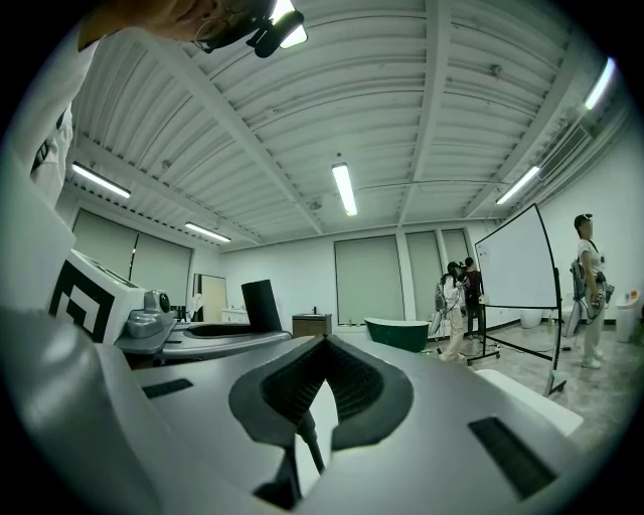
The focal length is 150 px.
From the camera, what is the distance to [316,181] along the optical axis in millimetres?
3816

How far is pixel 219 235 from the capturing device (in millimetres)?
5302

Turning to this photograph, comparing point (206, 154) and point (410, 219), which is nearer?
point (206, 154)

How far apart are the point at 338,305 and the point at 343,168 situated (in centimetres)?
427.7

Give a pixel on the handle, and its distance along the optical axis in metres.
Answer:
(261, 306), 0.165 metres

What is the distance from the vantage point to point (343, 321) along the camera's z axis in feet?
16.551

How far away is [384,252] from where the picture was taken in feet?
17.654

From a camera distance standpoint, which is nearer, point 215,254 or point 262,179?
point 262,179

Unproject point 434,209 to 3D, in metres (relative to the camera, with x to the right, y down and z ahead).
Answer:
(3.984, -1.670, 4.618)

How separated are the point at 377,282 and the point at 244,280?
5447 millimetres

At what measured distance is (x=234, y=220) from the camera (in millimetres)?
5226

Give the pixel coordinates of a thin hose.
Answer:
(310, 447)

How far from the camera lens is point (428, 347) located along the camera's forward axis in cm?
330.5

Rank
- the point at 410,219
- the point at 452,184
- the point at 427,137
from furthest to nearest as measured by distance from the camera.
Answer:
1. the point at 410,219
2. the point at 452,184
3. the point at 427,137

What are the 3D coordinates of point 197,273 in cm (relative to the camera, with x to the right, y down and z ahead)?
(-538.6, 72.6, 544.5)

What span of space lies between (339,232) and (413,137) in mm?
3897

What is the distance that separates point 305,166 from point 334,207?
1.751 meters

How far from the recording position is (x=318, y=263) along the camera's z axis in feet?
18.616

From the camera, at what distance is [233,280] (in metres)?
6.208
